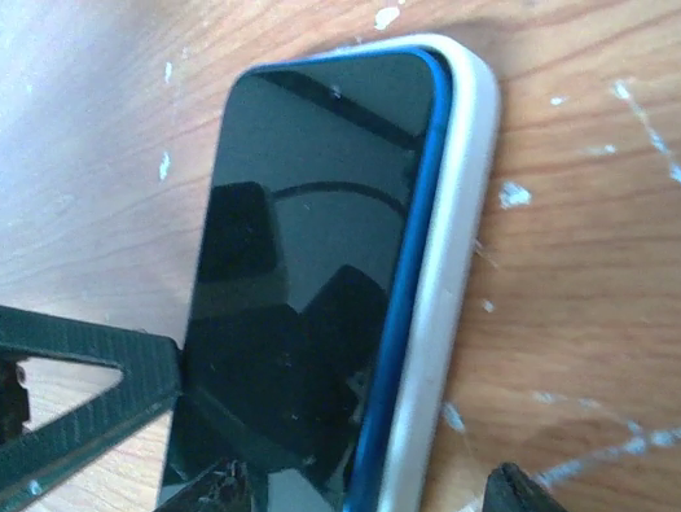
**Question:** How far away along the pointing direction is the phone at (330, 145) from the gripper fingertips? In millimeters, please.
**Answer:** 43 millimeters

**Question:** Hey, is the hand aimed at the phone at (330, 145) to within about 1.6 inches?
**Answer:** no

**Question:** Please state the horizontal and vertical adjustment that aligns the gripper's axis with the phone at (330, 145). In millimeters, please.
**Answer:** 9 millimeters left / 54 millimeters up

